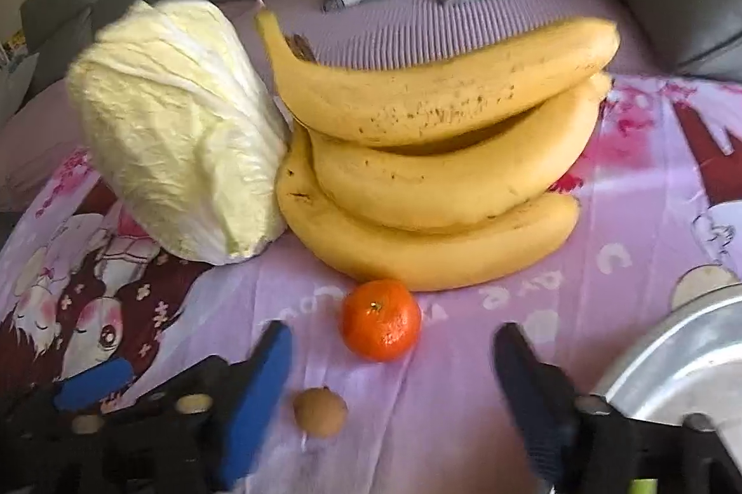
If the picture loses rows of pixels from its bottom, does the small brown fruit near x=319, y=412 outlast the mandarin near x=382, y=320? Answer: no
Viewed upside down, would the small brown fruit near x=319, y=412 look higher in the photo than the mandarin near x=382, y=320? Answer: yes
